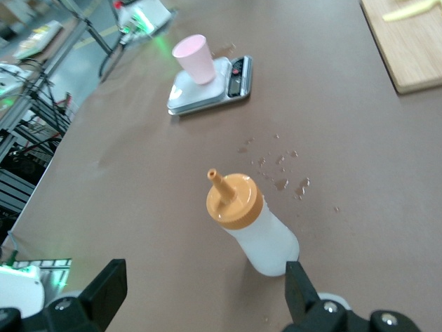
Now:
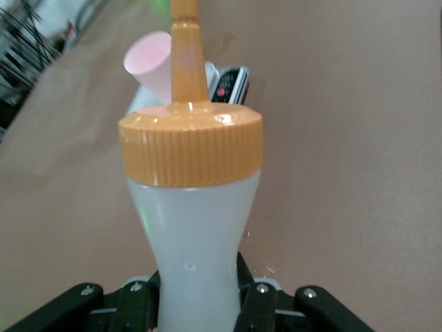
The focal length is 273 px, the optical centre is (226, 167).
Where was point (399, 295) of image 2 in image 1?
[376, 129]
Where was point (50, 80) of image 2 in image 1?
[87, 108]
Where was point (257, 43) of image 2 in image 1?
[251, 46]
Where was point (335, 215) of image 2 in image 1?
[328, 109]
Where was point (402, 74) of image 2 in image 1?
[346, 36]
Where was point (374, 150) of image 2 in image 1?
[342, 73]
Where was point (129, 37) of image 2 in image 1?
[150, 66]
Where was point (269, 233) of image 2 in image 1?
[290, 131]
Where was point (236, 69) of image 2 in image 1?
[242, 58]
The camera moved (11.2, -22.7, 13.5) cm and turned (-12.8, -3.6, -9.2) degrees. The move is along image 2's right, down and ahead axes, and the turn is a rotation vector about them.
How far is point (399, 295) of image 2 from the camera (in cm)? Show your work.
In image 1: (376, 129)
Lens distortion: small
With the camera's turn undone = (376, 129) rotated by (12.8, 3.6, 9.2) degrees = (417, 90)
Disparity in y = 90 - 295 = -205 px
Pixels from centre = 90 - 167 = -77 px
Depth = (focal length · move down - pixels from centre · move ahead) / disparity = (273 · (-22.7) - (-77) · 13.5) / (-205) = (-6197.1 - (-1039.5)) / (-205) = -5157.6 / (-205) = 25.2 cm
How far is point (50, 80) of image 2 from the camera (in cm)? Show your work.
In image 1: (87, 108)
Lens distortion: small
With the camera's turn undone = (87, 108) rotated by (12.8, 3.6, 9.2) degrees = (114, 21)
Disparity in x = 114 - 50 = 64 px
Pixels from centre = 114 - 226 = -112 px
Depth = (focal length · move right - pixels from centre · move ahead) / disparity = (273 · 11.2 - (-112) · 13.5) / 64 = (3057.6 - (-1512)) / 64 = 4569.6 / 64 = 71.4 cm
